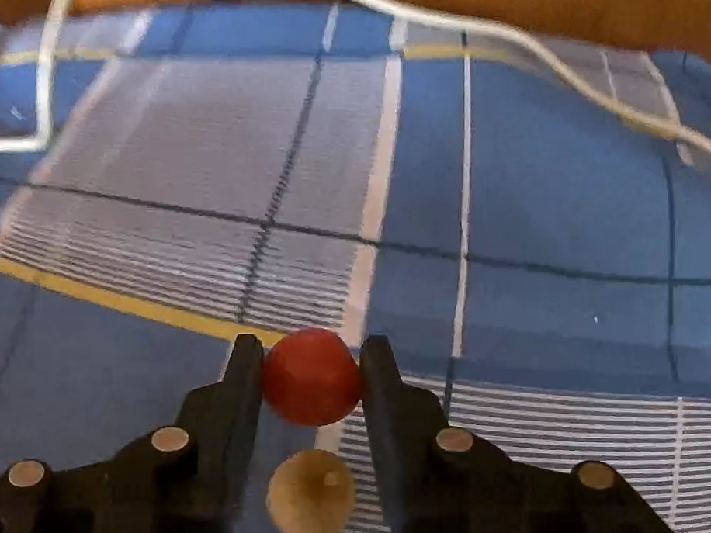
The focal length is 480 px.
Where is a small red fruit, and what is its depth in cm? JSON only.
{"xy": [312, 375], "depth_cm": 10.6}
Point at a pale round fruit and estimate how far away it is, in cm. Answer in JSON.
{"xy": [310, 493], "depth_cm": 11.8}
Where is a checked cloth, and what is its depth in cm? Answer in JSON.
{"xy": [553, 176], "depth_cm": 18.3}
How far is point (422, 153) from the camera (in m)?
0.20
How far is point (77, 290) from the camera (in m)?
0.18
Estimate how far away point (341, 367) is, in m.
0.11
